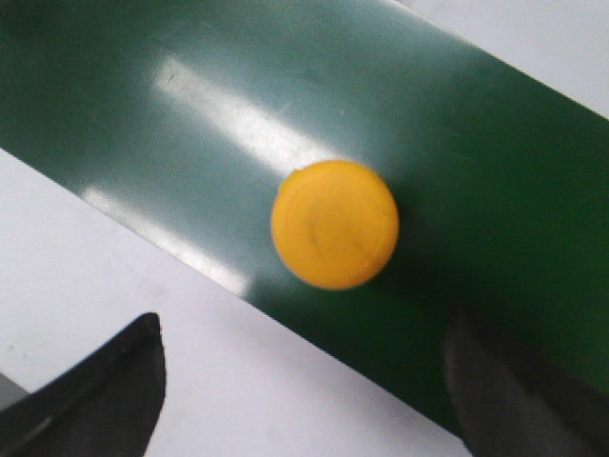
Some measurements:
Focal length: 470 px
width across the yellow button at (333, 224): 4.4cm
